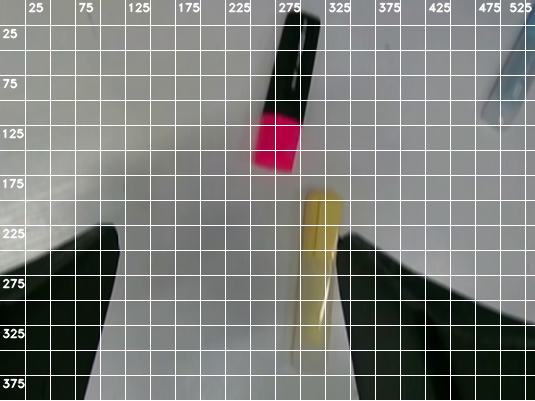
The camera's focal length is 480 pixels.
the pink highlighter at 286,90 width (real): 2.5 cm
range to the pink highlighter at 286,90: 30.2 cm
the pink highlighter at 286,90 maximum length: 10.5 cm
